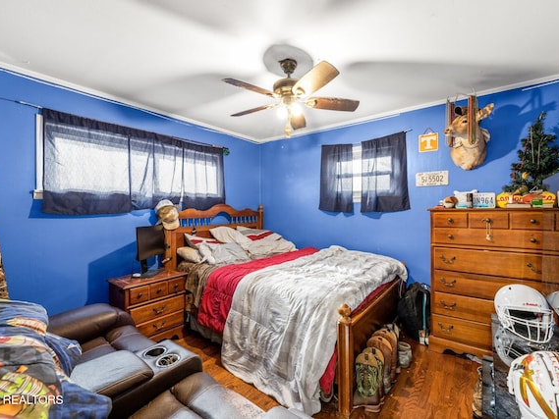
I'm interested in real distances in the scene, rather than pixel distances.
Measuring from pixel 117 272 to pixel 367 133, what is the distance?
11.5 feet

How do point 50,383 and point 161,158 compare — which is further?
point 161,158

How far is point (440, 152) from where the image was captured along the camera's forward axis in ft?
9.29

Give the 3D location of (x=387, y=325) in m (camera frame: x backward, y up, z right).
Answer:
(-2.34, -1.11, 1.04)

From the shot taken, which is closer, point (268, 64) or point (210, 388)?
point (210, 388)

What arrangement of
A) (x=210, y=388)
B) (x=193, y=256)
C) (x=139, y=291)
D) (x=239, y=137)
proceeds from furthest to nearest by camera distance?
1. (x=239, y=137)
2. (x=193, y=256)
3. (x=139, y=291)
4. (x=210, y=388)

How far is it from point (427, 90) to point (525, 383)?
2.61m

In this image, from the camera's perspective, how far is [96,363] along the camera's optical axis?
1287 mm

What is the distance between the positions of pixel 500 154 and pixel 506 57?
0.98 meters

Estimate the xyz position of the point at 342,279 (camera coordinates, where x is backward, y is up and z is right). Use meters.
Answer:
(-2.22, -0.63, 0.57)

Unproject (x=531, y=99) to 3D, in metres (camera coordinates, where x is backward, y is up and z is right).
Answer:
(-2.33, 1.08, 2.47)

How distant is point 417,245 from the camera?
296 cm

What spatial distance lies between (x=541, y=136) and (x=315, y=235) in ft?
8.88

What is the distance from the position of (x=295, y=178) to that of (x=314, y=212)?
671 mm

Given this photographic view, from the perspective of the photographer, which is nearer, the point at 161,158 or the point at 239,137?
the point at 161,158

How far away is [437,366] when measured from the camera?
217 centimetres

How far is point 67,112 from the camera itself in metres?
2.47

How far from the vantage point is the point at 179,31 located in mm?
1733

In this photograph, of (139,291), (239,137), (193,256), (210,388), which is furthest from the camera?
(239,137)

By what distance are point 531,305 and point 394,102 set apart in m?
2.34

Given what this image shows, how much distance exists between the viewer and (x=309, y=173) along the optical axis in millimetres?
3932

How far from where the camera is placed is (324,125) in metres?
3.68

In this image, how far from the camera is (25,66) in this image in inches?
85.4
